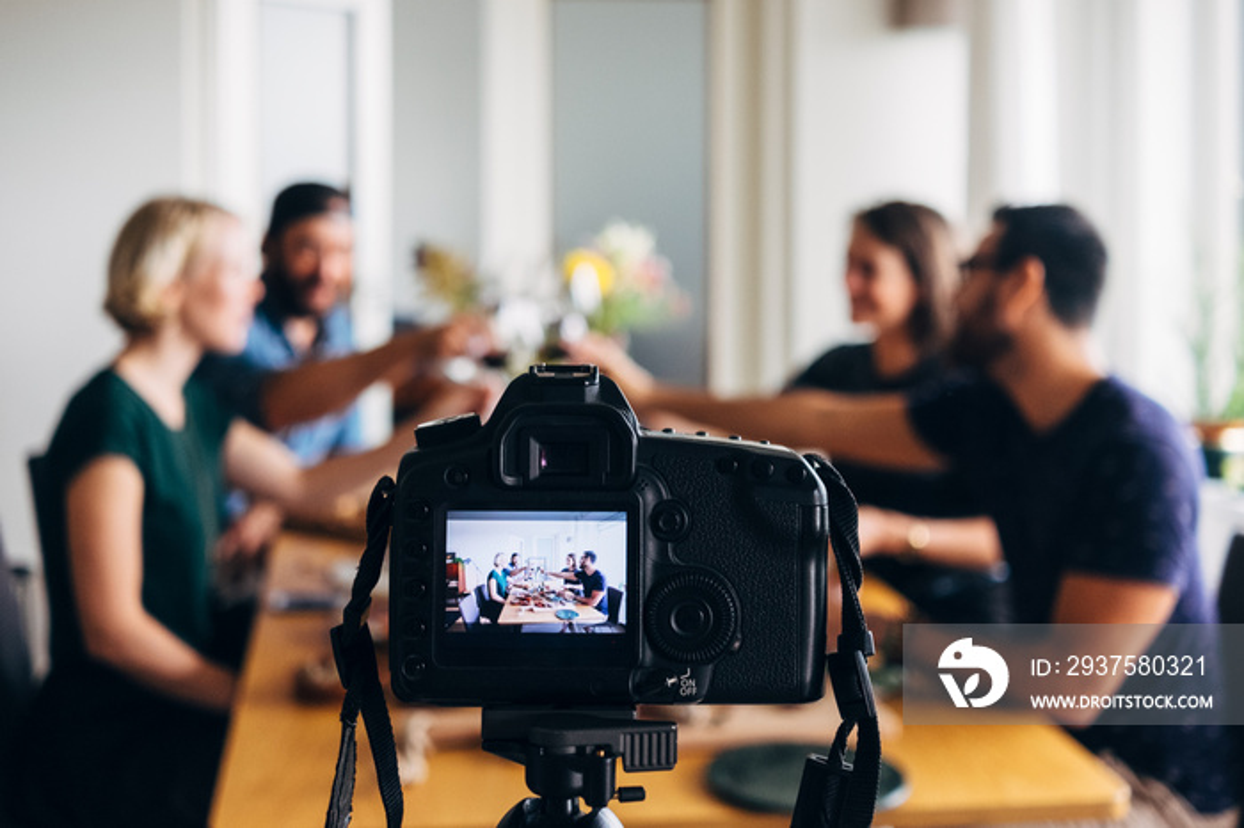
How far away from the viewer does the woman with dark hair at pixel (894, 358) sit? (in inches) roughly 138.6 in
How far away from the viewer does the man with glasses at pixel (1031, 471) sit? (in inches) roughly 96.5 in
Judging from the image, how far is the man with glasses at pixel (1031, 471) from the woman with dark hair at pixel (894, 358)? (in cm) roughly 108.5 cm
